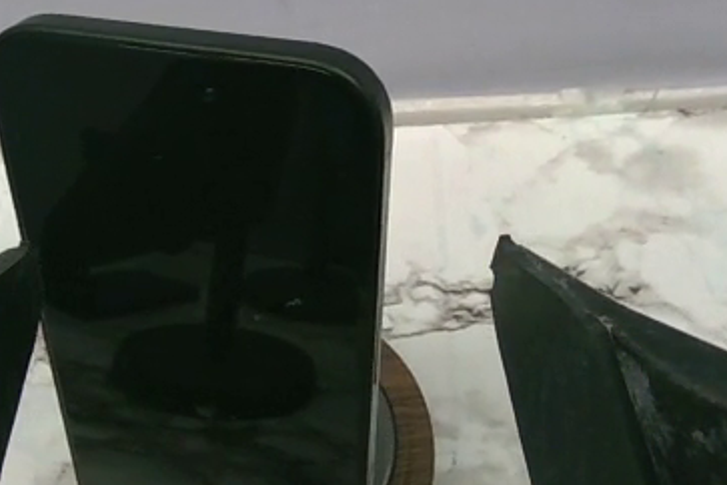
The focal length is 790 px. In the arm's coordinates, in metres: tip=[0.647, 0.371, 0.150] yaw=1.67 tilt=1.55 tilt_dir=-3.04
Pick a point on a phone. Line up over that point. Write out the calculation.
Phone: pixel (199, 175)
Going straight down, the gripper lands at: (263, 268)
Error right in the image: about -0.004 m
Error up in the image: about 0.001 m
Image right, in the arm's axes = (cos(yaw), sin(yaw)) = (cos(1.67), sin(1.67)) = (-0.099, 0.995)
Image up, in the arm's axes = (-sin(yaw), cos(yaw)) = (-0.995, -0.099)
Move = error right * image right + error up * image up = -0.004 * (-0.099, 0.995) + 0.001 * (-0.995, -0.099) = (-0.001, -0.004) m
Goal = tip + move = (0.647, 0.371) + (-0.001, -0.004) = (0.646, 0.367) m
Distance to move = sqrt((-0.001)^2 + (-0.004)^2) = 0.004 m
Lined up to begin with (within 0.02 m)? 0.004 < 0.02, so yes
